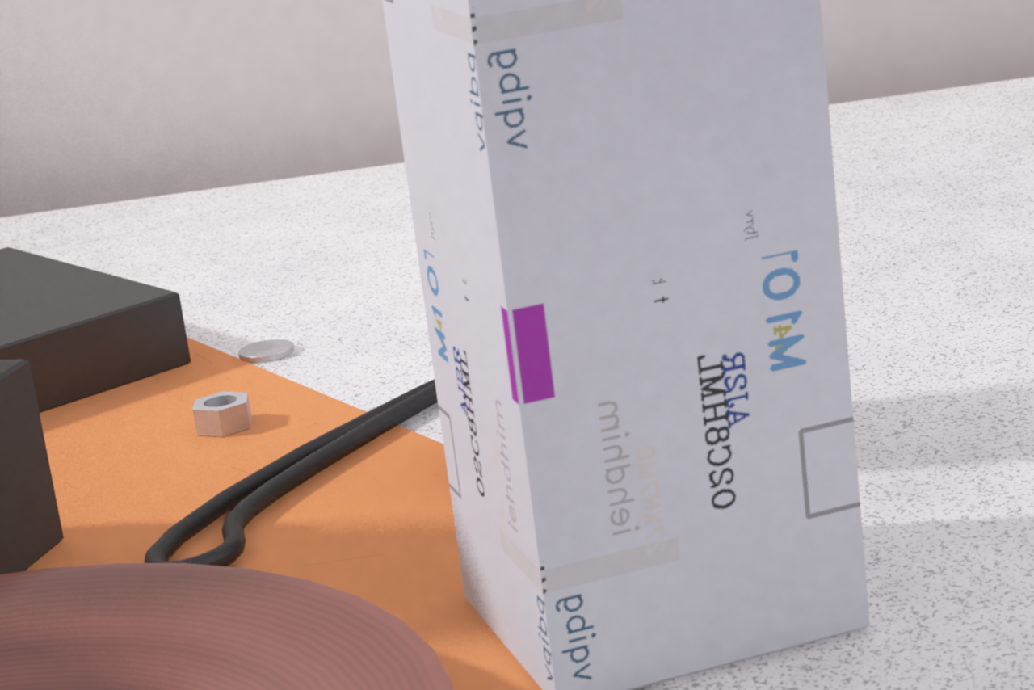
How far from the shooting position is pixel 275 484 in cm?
59.3

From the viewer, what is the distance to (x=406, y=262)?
821 mm

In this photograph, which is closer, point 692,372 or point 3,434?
point 692,372

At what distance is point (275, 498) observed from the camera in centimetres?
59.1

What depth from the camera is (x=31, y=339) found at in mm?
689

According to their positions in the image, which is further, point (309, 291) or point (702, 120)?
point (309, 291)

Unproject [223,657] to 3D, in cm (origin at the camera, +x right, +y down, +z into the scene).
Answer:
(-6.4, 6.8, 47.6)

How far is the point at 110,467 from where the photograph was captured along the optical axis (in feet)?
2.09

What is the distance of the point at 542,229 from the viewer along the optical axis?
1.406ft

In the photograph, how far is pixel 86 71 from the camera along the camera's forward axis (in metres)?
1.00

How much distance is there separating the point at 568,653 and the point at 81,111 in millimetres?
620

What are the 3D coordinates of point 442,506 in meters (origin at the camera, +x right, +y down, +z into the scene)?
(-0.020, 0.042, 0.576)

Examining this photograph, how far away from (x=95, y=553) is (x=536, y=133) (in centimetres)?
21.1

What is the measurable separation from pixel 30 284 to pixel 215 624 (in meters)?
0.30

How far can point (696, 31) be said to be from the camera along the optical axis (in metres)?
0.43

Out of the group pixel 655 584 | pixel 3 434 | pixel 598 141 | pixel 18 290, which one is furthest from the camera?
pixel 18 290

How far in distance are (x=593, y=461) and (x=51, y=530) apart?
0.637ft
